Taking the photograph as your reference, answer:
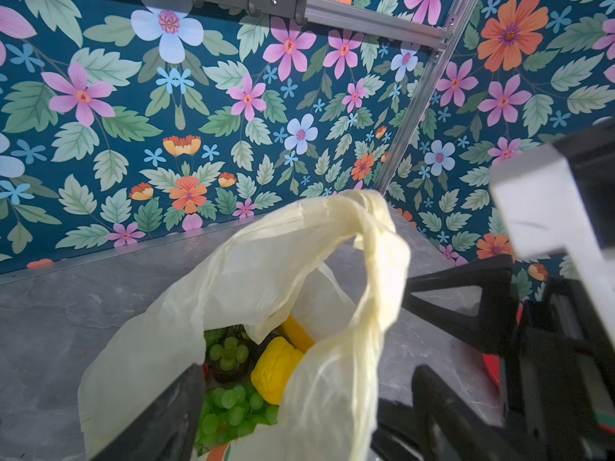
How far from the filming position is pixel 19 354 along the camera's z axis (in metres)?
0.35

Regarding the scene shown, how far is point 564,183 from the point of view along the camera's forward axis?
0.246 feet

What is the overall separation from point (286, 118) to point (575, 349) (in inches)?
20.98

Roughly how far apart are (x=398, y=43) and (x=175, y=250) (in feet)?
2.07

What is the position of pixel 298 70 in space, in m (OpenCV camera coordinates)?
(-0.017, -0.285, 0.491)

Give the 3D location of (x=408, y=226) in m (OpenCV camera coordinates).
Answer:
(0.289, -0.009, 0.739)

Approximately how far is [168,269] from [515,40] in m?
0.81

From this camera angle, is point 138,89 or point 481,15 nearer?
point 138,89

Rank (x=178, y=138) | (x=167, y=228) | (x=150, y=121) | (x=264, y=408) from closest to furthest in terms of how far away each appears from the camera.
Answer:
(x=264, y=408) < (x=150, y=121) < (x=178, y=138) < (x=167, y=228)

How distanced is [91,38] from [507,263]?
1.618 feet

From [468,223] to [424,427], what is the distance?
28.20 inches

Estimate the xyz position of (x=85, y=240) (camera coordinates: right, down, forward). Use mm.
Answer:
(-405, 17, 474)

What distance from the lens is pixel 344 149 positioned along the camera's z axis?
0.69 meters

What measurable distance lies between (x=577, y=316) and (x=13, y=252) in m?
0.68

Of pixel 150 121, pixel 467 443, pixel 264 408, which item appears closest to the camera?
pixel 467 443

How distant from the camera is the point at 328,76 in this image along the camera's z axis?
0.53 m

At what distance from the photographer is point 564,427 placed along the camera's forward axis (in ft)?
0.27

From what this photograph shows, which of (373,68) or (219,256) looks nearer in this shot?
(219,256)

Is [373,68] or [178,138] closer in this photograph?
[178,138]

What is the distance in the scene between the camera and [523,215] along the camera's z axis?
0.274ft

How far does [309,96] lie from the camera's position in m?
0.54

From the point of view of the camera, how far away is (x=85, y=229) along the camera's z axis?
463mm

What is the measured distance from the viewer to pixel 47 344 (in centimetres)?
36.5
